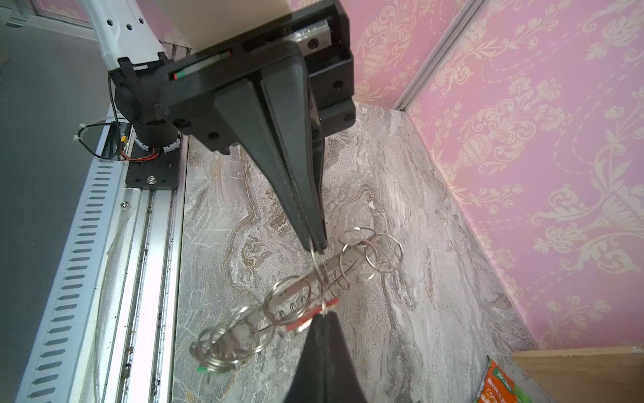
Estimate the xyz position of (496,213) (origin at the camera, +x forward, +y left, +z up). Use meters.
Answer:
(0.617, -0.470, -0.044)

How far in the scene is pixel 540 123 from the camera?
538 millimetres

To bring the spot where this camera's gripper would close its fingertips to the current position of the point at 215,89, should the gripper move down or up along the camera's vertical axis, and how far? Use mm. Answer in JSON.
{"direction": "up", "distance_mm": 96}

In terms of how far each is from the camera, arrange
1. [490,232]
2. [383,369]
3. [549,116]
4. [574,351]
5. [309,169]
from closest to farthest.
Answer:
1. [309,169]
2. [383,369]
3. [574,351]
4. [549,116]
5. [490,232]

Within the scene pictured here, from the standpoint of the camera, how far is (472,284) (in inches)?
21.22

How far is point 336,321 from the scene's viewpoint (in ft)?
0.283

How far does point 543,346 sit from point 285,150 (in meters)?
0.758

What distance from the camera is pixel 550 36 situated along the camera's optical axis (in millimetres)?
524

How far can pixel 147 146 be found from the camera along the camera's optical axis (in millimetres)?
391

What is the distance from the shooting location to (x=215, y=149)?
0.150 metres

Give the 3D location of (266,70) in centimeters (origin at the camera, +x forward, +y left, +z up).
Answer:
(10.2, 2.6, 5.3)

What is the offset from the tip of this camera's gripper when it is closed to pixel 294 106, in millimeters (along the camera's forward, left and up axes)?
(8, 12, 88)

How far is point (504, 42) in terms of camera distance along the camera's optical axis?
1.991 feet

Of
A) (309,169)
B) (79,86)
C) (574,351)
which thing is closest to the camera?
(309,169)

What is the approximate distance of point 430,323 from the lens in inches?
17.38

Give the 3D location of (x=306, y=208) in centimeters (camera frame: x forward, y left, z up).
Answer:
(10.2, 0.8, -0.5)

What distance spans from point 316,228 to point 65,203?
42.0 cm

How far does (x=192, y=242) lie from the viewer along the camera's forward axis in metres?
0.355

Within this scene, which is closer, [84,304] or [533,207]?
[84,304]

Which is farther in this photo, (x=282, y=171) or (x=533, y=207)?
(x=533, y=207)

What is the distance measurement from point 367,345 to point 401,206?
1.046ft

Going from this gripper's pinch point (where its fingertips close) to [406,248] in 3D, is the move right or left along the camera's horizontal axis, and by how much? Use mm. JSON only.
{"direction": "right", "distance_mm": 188}

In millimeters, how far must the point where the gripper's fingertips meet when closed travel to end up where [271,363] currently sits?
286

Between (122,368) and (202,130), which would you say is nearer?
(202,130)

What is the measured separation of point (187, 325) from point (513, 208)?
74.0 centimetres

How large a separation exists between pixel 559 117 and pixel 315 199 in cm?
69.2
